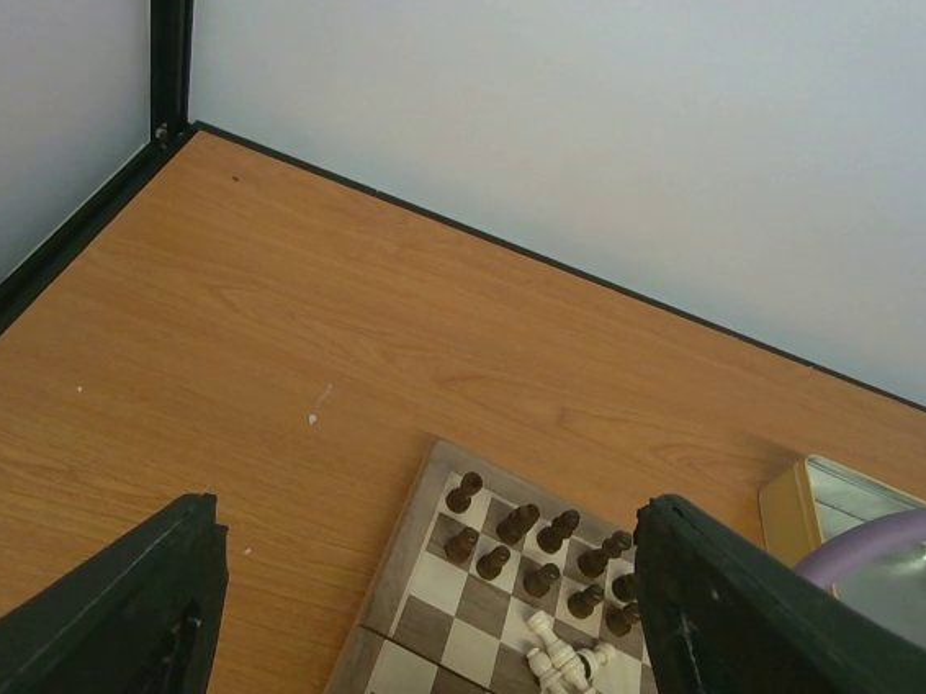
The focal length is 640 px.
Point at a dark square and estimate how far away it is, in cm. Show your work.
Pixel: (422, 629)
Endpoints: (401, 618), (445, 640)
Size in pixels = √((445 − 401)² + (640 − 618)²) = 49 px
Actual size ≈ 2.9 cm
Distance = focal length × actual size / size in pixels = 640 × 2.9 / 49 = 37.9 cm
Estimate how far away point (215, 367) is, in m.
0.478
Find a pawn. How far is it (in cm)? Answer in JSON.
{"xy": [458, 498], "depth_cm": 42.5}
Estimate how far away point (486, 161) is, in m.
0.661
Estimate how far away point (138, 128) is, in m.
0.658
